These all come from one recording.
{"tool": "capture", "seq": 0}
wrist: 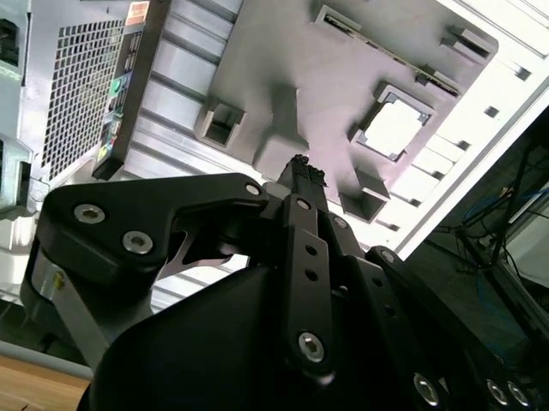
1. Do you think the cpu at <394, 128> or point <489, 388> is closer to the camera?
point <489, 388>
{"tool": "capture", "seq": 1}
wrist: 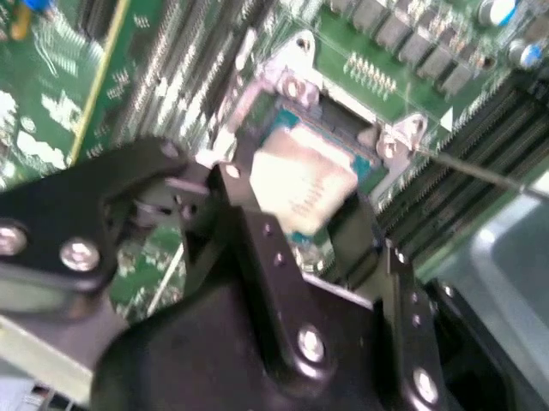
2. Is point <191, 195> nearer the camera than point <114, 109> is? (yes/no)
Yes
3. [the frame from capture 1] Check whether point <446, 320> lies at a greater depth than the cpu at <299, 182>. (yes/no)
No
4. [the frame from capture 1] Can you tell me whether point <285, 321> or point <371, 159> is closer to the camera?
point <285, 321>
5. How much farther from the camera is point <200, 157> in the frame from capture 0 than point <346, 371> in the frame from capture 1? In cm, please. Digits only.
30.3
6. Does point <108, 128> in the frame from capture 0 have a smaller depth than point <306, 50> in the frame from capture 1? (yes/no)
No
